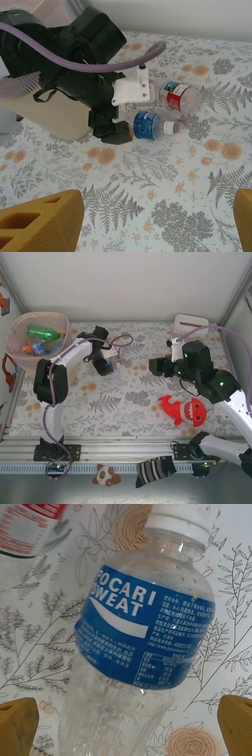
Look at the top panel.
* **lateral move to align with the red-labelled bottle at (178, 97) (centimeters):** right: 4.6
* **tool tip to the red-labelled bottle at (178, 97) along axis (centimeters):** 38.0
